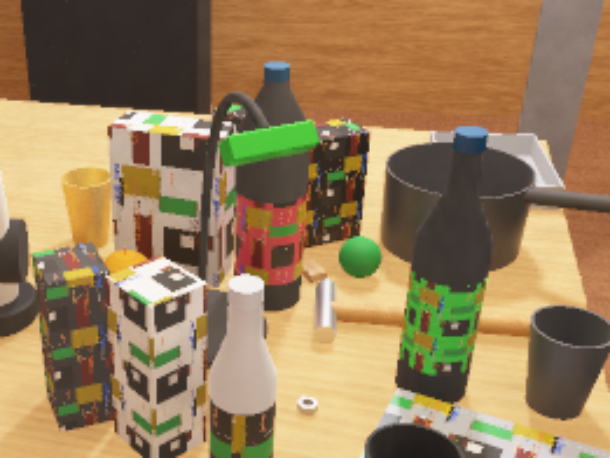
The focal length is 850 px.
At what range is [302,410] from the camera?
93.0 cm

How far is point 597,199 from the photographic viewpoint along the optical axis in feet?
3.805

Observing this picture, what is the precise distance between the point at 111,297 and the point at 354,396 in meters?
0.317

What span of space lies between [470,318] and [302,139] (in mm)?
268

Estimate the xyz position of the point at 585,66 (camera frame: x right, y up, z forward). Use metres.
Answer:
(0.781, 0.461, 2.672)

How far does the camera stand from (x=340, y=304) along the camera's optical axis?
1091 mm

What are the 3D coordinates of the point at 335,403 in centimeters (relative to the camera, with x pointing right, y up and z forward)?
(3.1, -19.2, 95.6)

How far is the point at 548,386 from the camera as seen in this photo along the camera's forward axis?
0.946 m

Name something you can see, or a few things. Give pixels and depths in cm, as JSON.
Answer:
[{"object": "bottle", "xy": [241, 405], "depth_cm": 74.2}, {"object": "box", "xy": [169, 190], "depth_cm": 110.8}]

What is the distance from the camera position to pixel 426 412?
0.926 meters

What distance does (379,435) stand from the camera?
29.83 inches

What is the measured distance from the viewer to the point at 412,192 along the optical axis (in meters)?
1.205

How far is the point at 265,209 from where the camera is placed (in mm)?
1044
